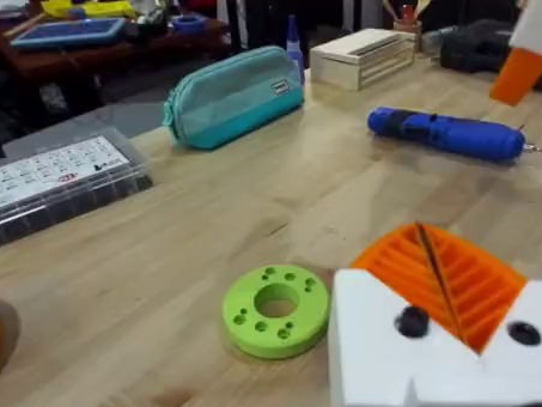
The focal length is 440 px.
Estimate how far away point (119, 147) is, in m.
0.55
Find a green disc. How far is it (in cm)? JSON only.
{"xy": [273, 335], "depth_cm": 33.4}
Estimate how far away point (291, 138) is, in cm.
63.6
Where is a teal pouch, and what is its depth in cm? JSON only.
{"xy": [241, 91], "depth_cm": 63.5}
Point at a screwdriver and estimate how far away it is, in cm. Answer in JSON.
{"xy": [480, 139], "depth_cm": 55.2}
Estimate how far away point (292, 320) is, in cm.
34.6
